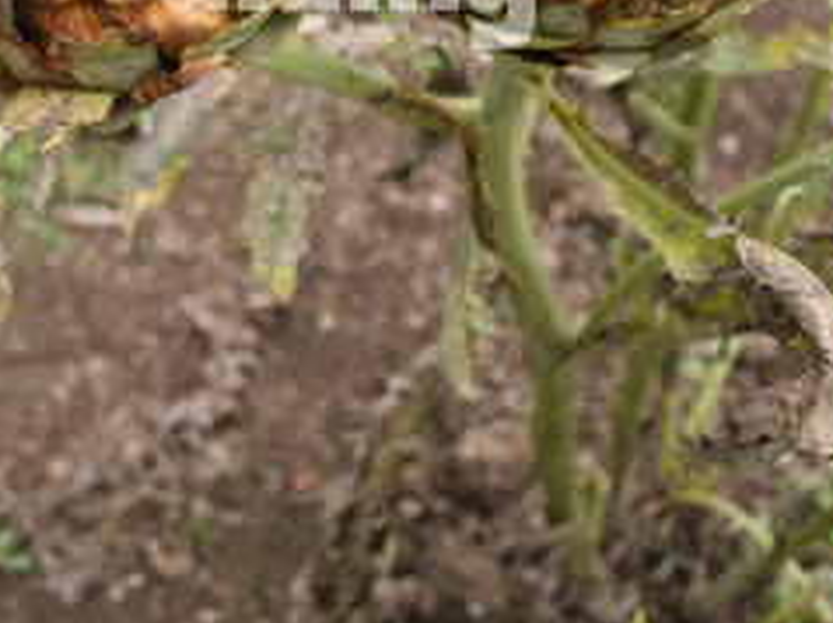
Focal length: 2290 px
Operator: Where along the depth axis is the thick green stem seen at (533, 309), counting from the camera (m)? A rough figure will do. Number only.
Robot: 0.64
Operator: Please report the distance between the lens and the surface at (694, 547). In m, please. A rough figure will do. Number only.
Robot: 0.79
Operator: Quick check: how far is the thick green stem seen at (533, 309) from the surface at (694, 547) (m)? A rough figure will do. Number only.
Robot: 0.19
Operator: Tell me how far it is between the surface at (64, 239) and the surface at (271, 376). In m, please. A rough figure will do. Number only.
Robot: 0.11
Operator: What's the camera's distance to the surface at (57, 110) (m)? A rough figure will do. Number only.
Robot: 0.49
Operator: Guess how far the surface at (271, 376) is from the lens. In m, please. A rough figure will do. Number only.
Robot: 0.87
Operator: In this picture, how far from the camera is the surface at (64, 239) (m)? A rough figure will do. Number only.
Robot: 0.92
